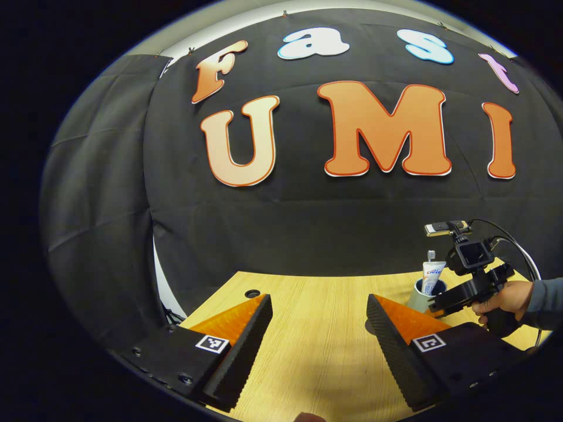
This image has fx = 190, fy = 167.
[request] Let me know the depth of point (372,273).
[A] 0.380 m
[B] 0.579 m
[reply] B
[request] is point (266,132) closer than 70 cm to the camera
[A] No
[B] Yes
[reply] B
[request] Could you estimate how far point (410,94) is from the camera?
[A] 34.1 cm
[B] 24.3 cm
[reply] A
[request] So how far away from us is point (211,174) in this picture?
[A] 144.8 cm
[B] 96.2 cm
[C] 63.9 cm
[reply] C
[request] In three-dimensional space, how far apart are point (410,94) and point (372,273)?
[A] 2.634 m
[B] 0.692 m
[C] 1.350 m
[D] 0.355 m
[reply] B
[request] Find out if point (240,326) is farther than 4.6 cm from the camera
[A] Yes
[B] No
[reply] A
